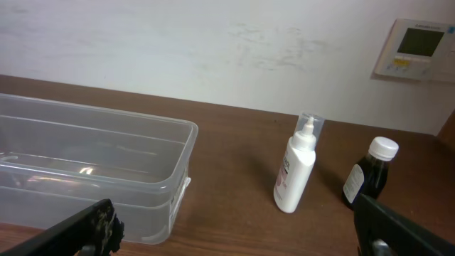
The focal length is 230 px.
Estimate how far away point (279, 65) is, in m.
0.57
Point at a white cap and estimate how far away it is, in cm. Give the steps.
Position in the image: (382, 150)
Opposite edges: (378, 159), (388, 138)
Apparent size = √((388 - 378)² + (159 - 138)²) = 23 px
Real size ≈ 3.2 cm
Depth = focal length × real size / apparent size = 230 × 3.2 / 23 = 32.0 cm
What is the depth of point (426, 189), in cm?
40.9
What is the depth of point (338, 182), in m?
0.40
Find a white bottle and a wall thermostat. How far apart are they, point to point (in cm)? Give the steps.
White bottle: at (299, 159), depth ≈ 28.0 cm
Wall thermostat: at (417, 55), depth ≈ 52.3 cm
Gap across the image ≈ 40.5 cm
Depth gap = 52.3 - 28.0 = 24.3 cm
Straight-line distance = √(gap across the image² + depth gap²) = √(40.5² + 24.3²) = 47.2 cm
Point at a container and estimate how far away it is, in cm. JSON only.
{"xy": [86, 153], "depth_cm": 35.2}
